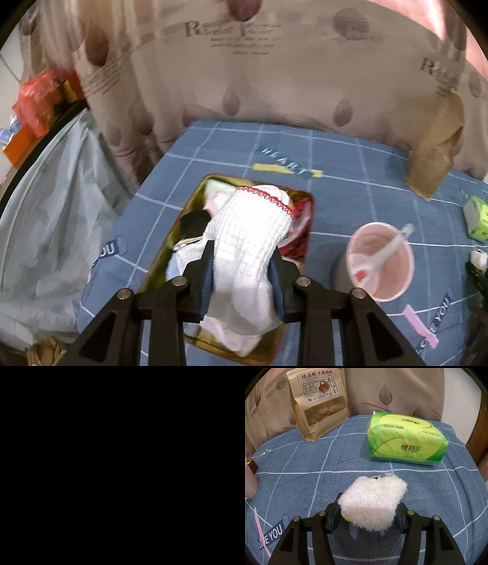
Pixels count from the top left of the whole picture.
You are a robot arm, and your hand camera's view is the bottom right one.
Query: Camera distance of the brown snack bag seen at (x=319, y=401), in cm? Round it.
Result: 18 centimeters
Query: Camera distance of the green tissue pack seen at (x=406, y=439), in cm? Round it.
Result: 12 centimeters
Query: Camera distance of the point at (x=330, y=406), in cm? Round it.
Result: 21 centimeters
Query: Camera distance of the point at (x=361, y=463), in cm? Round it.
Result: 16 centimeters
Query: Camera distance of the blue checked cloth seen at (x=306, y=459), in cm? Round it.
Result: 18 centimeters
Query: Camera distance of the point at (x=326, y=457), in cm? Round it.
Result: 18 centimeters
